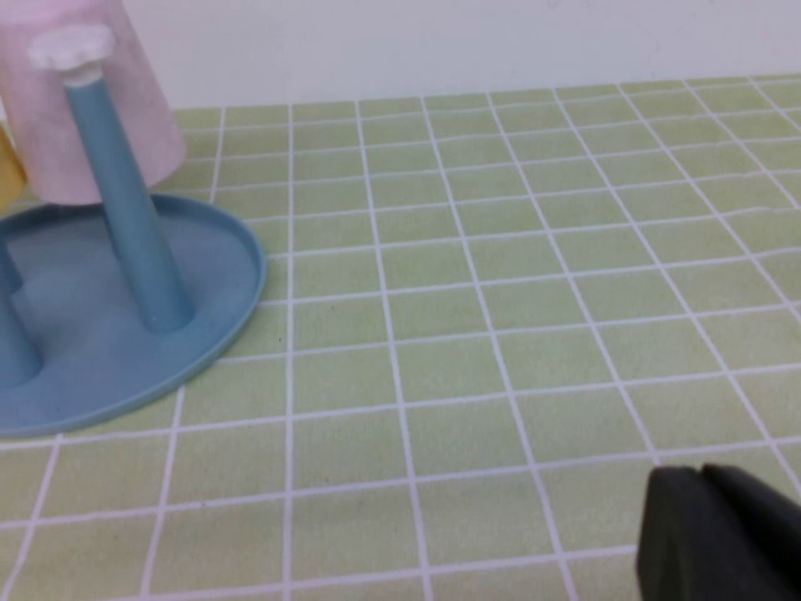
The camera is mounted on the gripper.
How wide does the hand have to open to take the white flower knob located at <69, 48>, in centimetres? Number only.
2.8
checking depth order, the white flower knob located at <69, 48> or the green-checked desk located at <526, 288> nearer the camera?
white flower knob
